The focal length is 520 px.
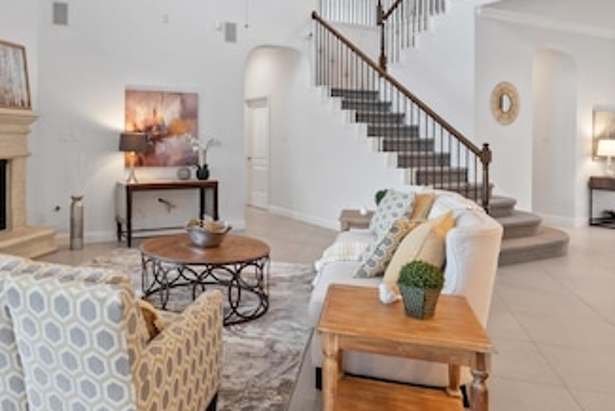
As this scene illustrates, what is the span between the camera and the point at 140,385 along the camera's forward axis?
5.48 ft

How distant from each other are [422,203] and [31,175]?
4.45m

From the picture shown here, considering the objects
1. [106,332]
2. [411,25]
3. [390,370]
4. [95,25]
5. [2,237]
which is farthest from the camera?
[411,25]

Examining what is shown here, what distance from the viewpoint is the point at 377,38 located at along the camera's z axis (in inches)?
370

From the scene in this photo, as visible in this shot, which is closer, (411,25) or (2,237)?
(2,237)

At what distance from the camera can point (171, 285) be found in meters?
4.18

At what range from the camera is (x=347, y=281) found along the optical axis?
3.38 meters

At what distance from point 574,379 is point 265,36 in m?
5.71

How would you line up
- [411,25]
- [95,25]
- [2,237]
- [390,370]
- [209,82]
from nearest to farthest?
1. [390,370]
2. [2,237]
3. [95,25]
4. [209,82]
5. [411,25]

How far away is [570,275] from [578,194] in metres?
3.43

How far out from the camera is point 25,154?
5.28 m

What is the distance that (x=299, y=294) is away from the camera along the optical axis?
4.64m

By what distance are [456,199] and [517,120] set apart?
15.3ft

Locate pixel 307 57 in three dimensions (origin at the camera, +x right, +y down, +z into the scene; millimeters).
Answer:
(-43, -2317, 7963)

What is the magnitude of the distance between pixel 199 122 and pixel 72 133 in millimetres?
1799

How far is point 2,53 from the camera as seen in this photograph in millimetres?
4819

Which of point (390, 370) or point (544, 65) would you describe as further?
point (544, 65)

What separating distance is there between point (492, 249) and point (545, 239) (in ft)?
13.2

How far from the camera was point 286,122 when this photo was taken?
850cm

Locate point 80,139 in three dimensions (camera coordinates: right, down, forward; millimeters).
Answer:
(-2880, -828, 6043)

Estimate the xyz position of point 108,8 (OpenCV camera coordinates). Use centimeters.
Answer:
(-256, -254, 604)

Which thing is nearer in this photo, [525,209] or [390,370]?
[390,370]

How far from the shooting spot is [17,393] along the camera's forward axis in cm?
174
